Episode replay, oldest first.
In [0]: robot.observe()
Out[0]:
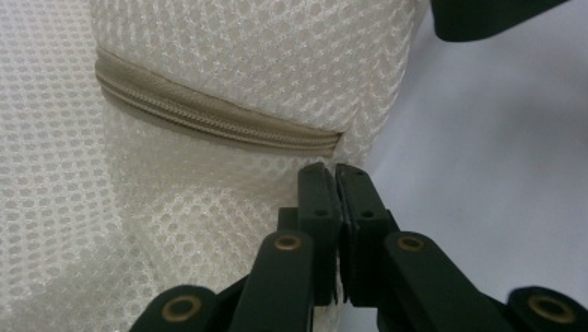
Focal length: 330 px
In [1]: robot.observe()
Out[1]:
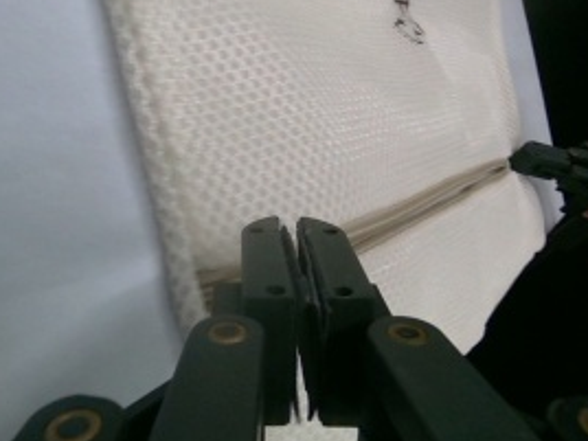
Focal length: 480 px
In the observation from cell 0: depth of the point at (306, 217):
0.08 metres.
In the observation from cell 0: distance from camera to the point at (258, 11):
0.09 metres.
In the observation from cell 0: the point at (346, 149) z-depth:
0.12 metres.
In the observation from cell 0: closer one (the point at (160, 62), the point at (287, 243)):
The point at (287, 243).
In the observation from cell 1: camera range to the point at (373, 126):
0.23 metres.
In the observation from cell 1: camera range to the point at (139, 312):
0.12 metres.
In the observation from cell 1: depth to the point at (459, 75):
0.34 metres.
